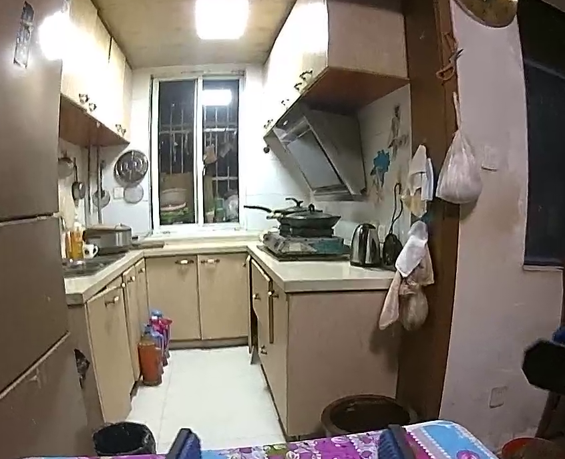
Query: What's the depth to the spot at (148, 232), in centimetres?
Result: about 331 centimeters
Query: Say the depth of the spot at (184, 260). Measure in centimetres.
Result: about 297 centimeters
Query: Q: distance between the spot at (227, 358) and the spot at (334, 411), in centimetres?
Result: about 146 centimeters
